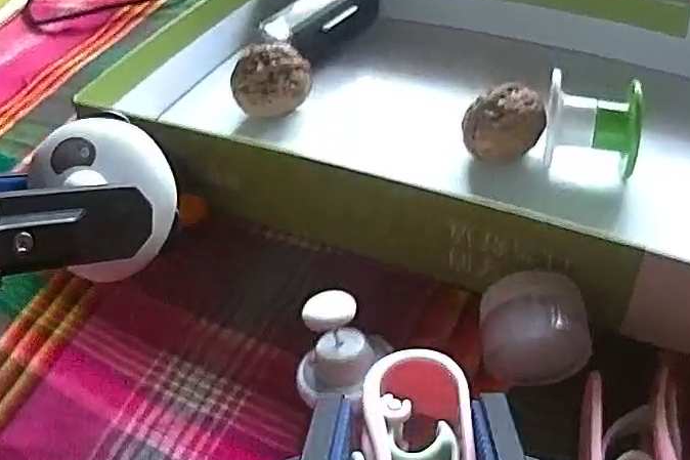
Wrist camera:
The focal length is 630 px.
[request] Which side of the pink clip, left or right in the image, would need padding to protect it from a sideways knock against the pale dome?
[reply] Right.
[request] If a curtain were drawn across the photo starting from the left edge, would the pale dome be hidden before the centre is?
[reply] No.
